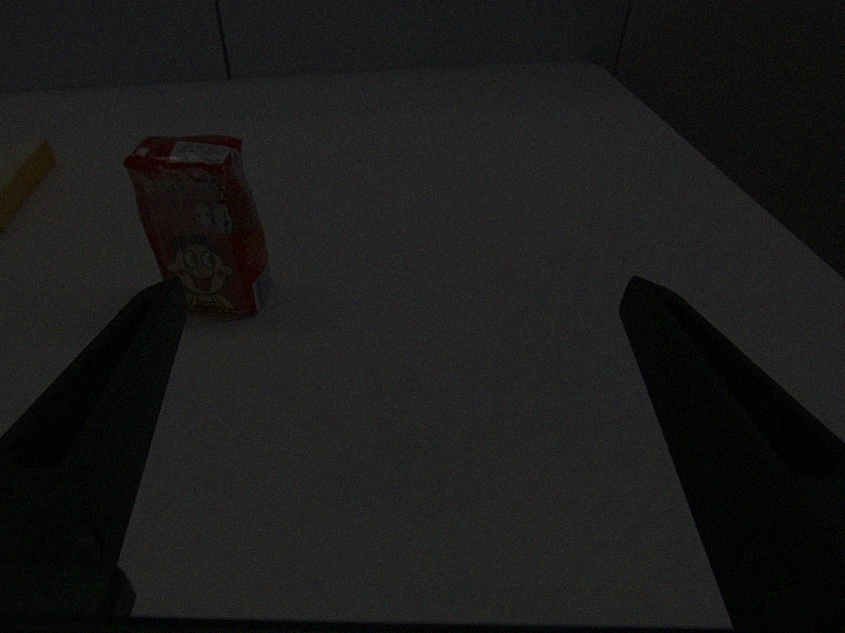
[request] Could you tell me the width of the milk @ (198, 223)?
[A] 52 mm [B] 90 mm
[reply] [A]
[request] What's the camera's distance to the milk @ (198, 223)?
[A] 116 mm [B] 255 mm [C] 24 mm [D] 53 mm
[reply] [B]
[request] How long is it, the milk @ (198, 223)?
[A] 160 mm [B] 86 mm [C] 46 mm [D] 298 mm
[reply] [B]
